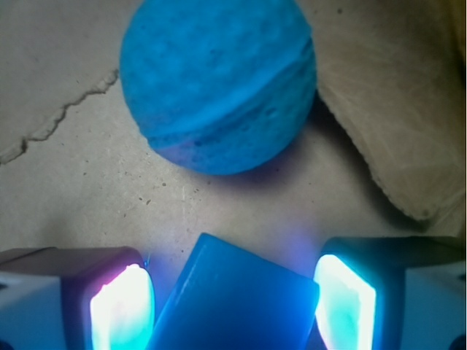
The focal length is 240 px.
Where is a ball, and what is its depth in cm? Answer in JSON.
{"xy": [217, 74], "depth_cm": 3.7}
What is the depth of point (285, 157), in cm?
6.7
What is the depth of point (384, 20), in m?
0.071
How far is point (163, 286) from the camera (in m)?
0.063
